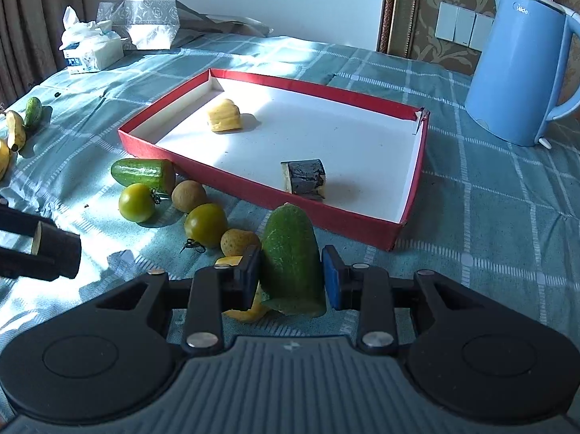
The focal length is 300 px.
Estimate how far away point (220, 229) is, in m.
0.223
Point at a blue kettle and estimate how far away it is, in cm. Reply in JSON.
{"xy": [528, 68], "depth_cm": 30.2}
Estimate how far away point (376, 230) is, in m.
0.220
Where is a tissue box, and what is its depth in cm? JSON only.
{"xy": [92, 54], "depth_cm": 51.0}
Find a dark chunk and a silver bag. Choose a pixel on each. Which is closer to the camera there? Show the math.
Dark chunk: at (304, 179), depth ≈ 24.9 cm
Silver bag: at (149, 20), depth ≈ 56.8 cm
Depths: 24.9 < 56.8
Closer to the camera: dark chunk
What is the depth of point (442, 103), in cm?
43.3
